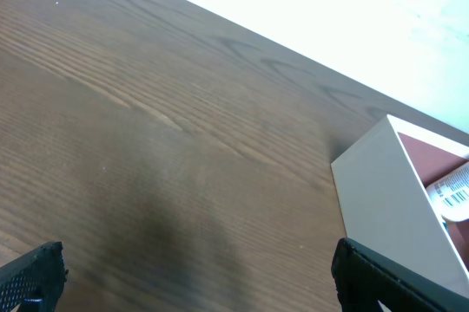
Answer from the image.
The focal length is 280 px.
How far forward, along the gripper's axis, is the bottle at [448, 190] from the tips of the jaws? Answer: 19.8 centimeters along the approach axis.
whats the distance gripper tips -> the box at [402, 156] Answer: It measures 25.6 centimeters.
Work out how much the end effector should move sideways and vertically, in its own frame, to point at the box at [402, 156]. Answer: The alignment correction needed for the box at [402, 156] in the gripper's own frame is 19.4 centimeters to the right and 4.1 centimeters down.
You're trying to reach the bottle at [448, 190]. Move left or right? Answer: It's right for the bottle at [448, 190].
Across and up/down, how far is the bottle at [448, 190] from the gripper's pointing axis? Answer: Go 29.0 centimeters to the right and 10.1 centimeters down.
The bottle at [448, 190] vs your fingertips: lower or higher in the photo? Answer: The bottle at [448, 190] is higher in the photo.
